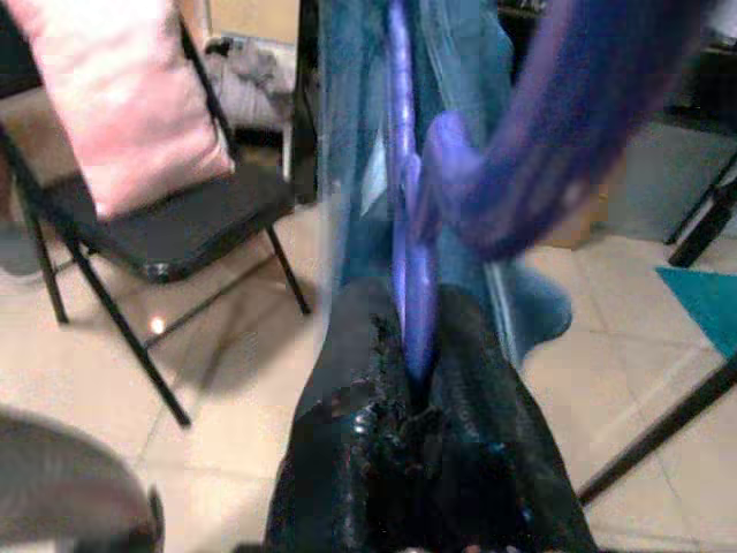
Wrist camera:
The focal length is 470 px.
> Could you figure out which of the surface at (243, 161) and the surface at (486, 183) is farther away?
The surface at (243, 161).
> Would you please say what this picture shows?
A dark gripper is holding a purple hanger with blue denim fabric behind it, in a room with a tiled floor and a folding chair.
> In this picture, how far from the camera is the folding chair at (173, 219) (m)?
0.829 meters.
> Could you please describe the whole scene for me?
In the centre, a dark gripper reaches towards a purple hanger, with blue denim fabric behind it. To the left, a pillow rests on a black folding chair that stands on a beige tiled floor. A teal item is partly visible at the right edge, and other household things are in the background.
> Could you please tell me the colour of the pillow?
Light pink
